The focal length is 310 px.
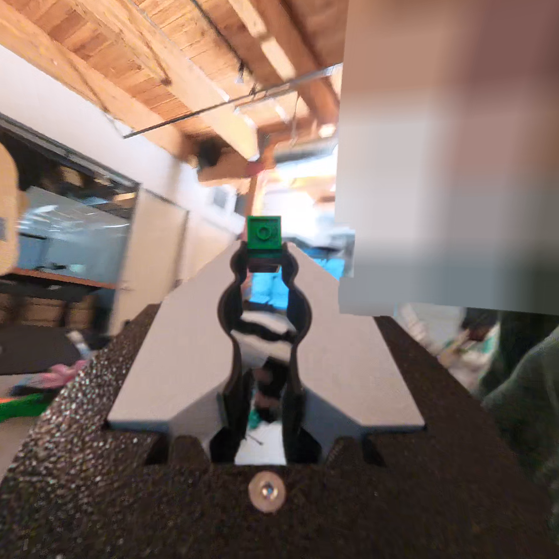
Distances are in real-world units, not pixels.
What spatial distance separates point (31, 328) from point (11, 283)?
140.7 centimetres

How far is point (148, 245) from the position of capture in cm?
457.1

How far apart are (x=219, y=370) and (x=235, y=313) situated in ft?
0.116

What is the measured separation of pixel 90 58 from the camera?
343.5cm

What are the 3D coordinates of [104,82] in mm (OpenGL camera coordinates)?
(-2171, 2429, -3706)

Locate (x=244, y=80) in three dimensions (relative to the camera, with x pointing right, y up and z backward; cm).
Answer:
(-40.9, 224.7, -347.9)

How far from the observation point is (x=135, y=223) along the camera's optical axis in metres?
4.376

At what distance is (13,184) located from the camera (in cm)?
52.4

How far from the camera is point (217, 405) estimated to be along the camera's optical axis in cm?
6.9

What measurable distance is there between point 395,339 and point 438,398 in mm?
19

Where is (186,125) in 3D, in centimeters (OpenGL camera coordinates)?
(-137.4, 227.2, -449.2)

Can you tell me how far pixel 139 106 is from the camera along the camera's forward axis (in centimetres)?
411.5

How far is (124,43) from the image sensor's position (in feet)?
8.900

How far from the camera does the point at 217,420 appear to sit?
0.232ft

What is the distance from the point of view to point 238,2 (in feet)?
7.374

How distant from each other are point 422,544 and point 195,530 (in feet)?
0.107

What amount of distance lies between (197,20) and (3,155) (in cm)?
320.6

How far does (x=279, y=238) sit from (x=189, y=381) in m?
0.080
